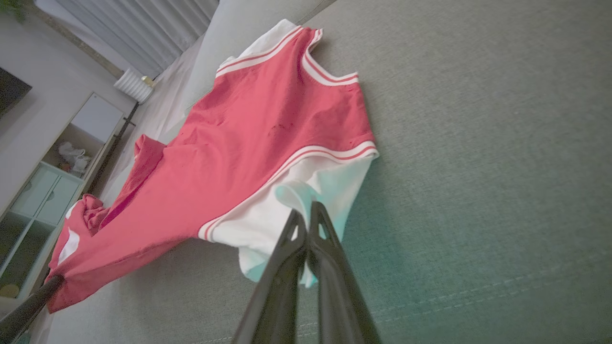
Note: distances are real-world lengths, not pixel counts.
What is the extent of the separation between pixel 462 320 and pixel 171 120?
2.293m

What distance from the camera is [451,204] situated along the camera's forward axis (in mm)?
152

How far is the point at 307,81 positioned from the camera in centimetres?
26.2

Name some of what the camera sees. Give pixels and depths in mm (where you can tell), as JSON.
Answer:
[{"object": "glass-fronted cabinet", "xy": [52, 177]}, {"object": "red shirt", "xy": [258, 138]}, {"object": "grey sofa seat", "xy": [478, 143], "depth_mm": 156}]

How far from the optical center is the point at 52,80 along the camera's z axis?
92.17 inches

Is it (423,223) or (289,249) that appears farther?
(423,223)

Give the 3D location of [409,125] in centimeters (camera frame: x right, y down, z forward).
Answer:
(8.2, -5.2, 18.8)

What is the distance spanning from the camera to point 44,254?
1605mm

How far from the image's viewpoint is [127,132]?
8.981ft

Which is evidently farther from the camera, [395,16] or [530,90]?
[395,16]

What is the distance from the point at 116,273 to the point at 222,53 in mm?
633

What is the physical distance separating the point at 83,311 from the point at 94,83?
3.571 meters

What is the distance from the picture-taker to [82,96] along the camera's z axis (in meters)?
2.571

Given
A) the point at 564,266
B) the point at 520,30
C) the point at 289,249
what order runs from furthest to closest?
1. the point at 520,30
2. the point at 564,266
3. the point at 289,249

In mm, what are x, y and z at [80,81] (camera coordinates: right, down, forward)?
(-2610, -1270, 2598)

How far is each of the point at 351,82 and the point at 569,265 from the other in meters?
0.204

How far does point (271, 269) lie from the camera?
0.072 m

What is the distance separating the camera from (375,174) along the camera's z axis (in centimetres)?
18.7
